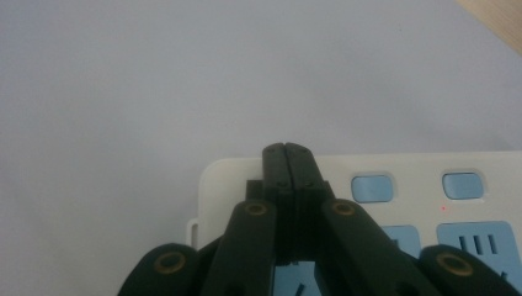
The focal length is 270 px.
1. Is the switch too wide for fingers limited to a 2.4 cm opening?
no
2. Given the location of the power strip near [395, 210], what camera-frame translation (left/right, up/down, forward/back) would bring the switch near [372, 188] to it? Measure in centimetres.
right by 0.9 cm, down by 0.9 cm, back by 0.2 cm
